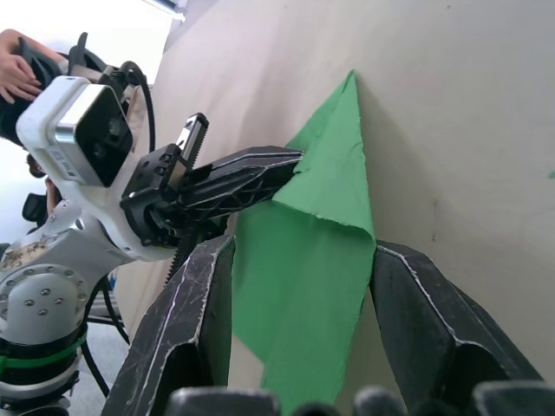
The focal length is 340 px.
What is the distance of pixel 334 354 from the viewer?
97 mm

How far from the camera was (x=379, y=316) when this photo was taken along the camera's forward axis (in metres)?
0.09

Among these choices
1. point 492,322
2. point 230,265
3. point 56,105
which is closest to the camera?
point 492,322

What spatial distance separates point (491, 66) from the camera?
0.10 metres

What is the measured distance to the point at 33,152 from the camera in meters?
0.14

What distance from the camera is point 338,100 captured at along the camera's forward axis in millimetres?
150

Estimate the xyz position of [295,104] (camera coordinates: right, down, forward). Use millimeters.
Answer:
(10, -58, 196)

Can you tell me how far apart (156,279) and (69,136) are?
0.694 feet

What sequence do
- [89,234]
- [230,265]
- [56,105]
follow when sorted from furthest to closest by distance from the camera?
[89,234] > [56,105] > [230,265]

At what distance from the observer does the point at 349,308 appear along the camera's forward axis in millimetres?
97

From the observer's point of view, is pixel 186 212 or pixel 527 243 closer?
pixel 527 243

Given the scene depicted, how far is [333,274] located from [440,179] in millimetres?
45

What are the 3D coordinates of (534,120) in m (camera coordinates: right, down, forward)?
(0.069, -0.023, 0.090)

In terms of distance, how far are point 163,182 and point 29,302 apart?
0.417 feet

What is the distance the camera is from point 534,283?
8.2 centimetres

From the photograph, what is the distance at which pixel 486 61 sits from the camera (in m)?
0.10

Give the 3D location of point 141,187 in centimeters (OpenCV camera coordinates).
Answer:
(-6.7, -0.9, 16.7)

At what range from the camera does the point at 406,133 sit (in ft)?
0.40

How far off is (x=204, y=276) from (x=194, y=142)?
0.14 metres

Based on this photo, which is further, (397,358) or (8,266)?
(8,266)

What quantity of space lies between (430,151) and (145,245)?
5.92 inches

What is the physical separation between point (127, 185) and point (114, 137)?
0.03 meters

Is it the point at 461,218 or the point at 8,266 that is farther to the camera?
the point at 8,266
